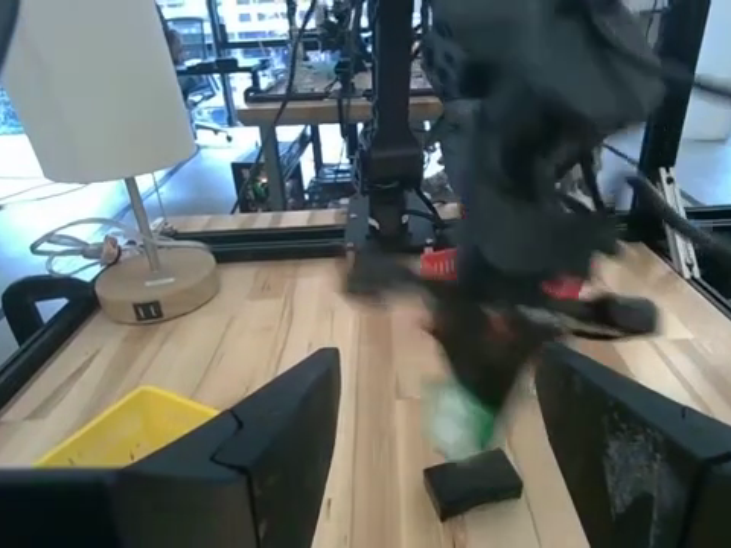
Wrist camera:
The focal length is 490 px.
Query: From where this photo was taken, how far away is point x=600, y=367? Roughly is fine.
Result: I'd say 4 inches.
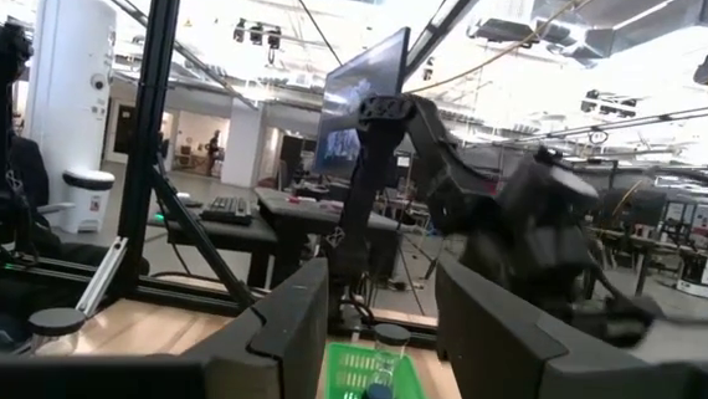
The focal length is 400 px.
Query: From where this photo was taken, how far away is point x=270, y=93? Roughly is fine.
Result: I'd say 194 inches.
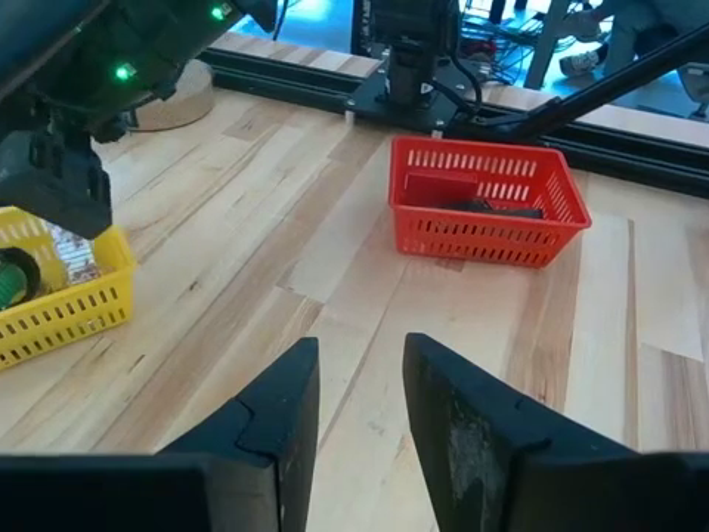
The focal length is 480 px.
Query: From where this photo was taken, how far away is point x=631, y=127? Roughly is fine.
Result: I'd say 24 inches.
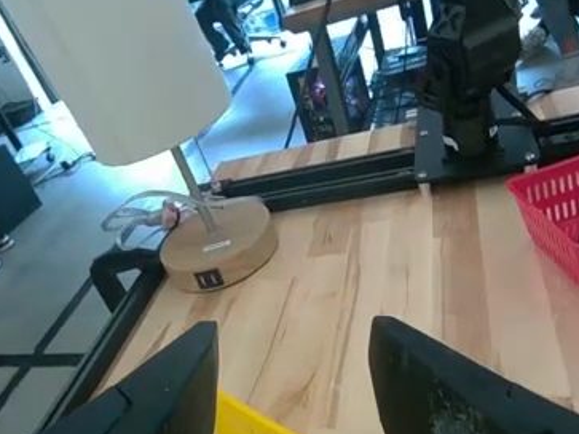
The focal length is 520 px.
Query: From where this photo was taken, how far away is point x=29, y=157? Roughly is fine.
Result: I'd say 167 inches.
